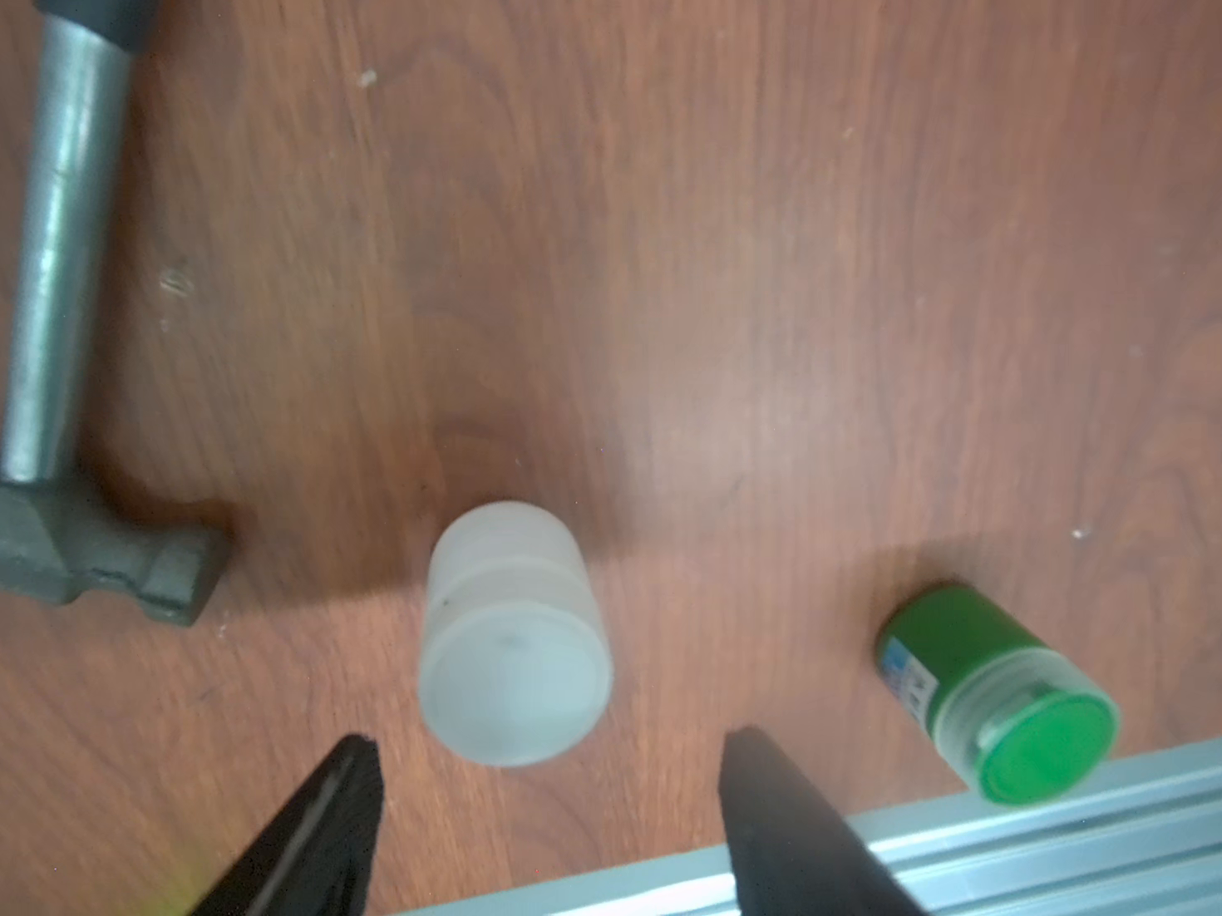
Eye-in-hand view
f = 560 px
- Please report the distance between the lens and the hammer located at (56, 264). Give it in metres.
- I'd say 0.079 metres.
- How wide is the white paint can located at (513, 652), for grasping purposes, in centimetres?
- 3.0 centimetres or so.
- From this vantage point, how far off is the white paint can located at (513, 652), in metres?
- 0.089 metres, roughly.
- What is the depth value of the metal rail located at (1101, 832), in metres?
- About 0.192 metres from the camera.
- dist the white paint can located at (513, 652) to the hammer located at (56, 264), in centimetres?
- I'd say 8.5 centimetres.
